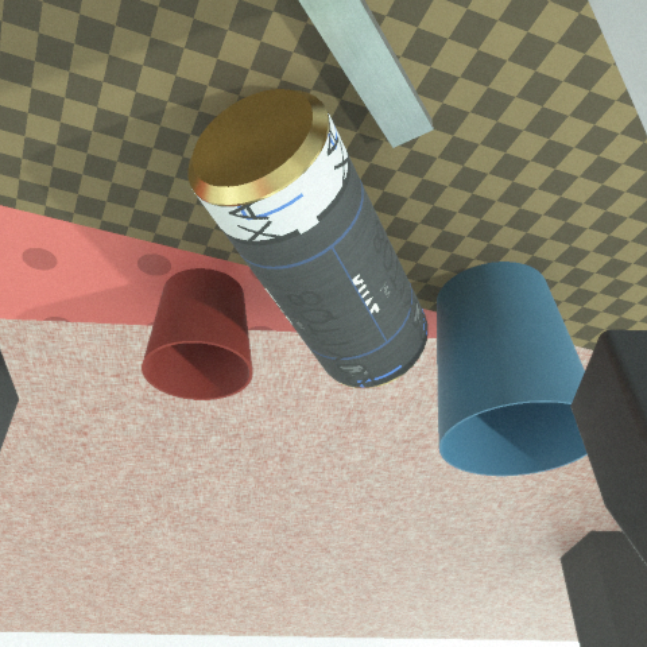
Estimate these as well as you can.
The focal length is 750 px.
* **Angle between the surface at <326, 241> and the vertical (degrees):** 61 degrees
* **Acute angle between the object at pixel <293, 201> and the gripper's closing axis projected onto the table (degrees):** 67 degrees
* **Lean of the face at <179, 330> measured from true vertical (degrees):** 7 degrees
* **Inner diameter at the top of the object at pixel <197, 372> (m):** 0.05 meters
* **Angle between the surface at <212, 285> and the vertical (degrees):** 7 degrees
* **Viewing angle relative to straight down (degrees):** 54 degrees
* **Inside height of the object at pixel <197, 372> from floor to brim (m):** 0.04 meters
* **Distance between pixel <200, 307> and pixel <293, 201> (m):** 0.10 meters
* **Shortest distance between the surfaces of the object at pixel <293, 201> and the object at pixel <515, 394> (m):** 0.01 meters
